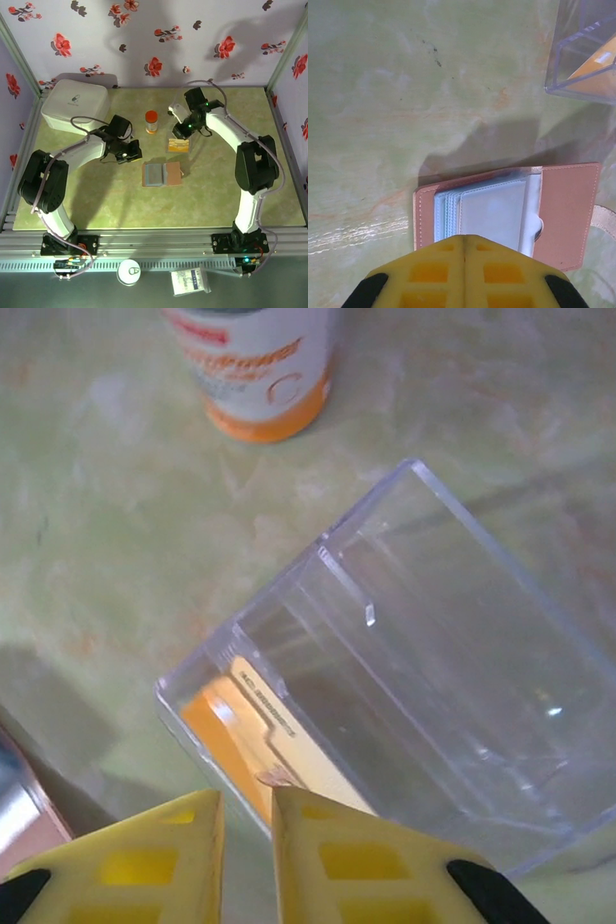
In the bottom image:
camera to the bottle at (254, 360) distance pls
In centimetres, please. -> 13.9 cm
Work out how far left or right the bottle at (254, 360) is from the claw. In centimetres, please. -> 0.3 cm right
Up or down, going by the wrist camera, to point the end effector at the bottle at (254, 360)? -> up
